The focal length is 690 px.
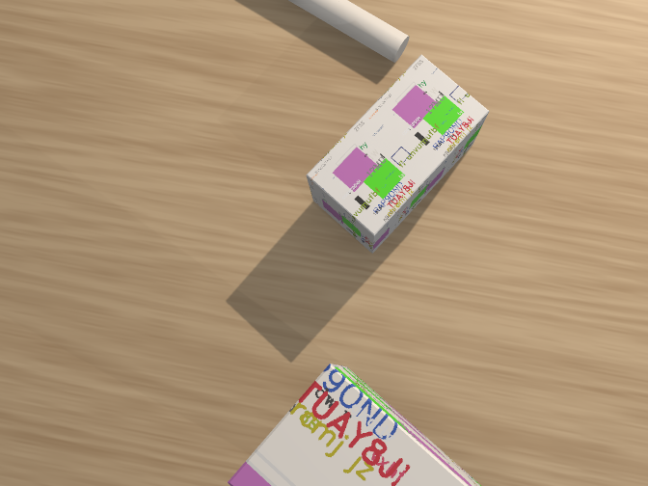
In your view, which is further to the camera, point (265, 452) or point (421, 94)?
point (421, 94)

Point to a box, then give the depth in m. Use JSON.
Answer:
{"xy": [396, 152], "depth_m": 0.504}

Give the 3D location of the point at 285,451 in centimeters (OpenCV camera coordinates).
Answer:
(-1.3, 7.4, 24.6)

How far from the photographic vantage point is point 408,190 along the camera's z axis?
499mm

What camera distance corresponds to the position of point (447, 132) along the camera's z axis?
50.5 centimetres

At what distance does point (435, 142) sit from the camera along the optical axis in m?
0.504

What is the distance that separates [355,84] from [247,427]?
300 millimetres

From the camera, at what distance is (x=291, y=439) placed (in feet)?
0.809

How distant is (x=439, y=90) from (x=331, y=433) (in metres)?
0.332

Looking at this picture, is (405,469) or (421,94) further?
(421,94)

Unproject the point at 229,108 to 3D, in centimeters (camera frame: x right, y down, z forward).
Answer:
(-8.1, -11.6, 60.1)

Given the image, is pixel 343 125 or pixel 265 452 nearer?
pixel 265 452

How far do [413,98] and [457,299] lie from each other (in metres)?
0.167

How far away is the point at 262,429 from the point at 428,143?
0.846 feet

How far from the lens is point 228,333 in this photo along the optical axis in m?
0.567

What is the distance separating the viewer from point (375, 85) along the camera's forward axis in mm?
598

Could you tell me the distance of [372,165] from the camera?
19.83 inches

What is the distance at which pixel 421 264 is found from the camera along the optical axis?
0.568 m
